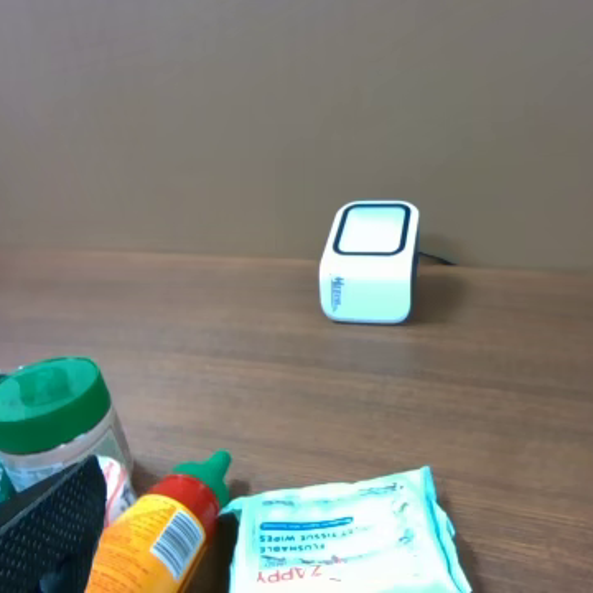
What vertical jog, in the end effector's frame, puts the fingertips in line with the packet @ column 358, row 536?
down: 15 cm

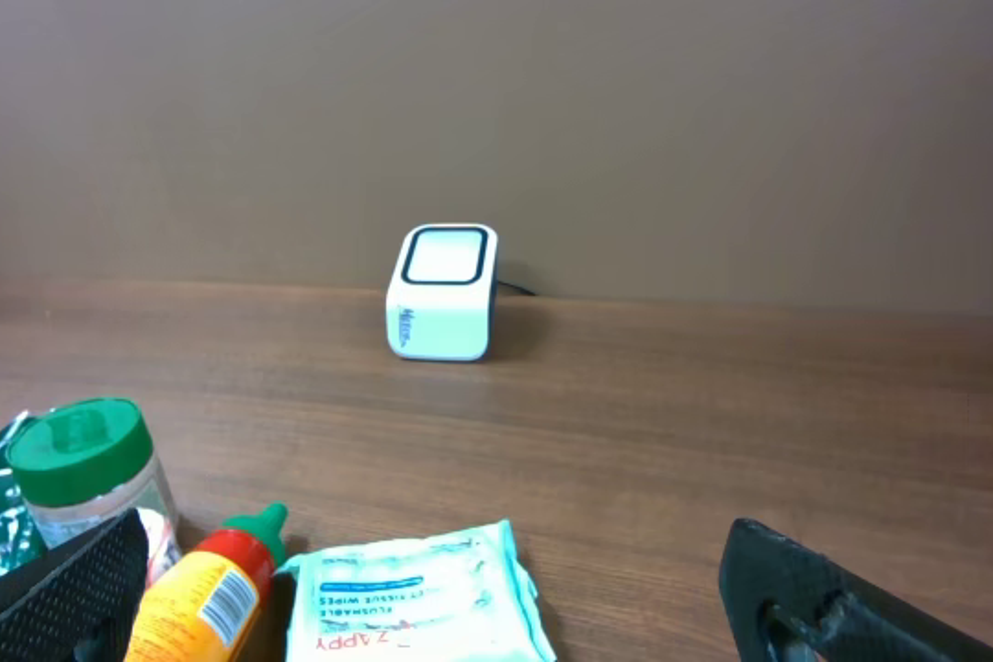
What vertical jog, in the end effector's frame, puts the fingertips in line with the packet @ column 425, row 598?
down: 16 cm

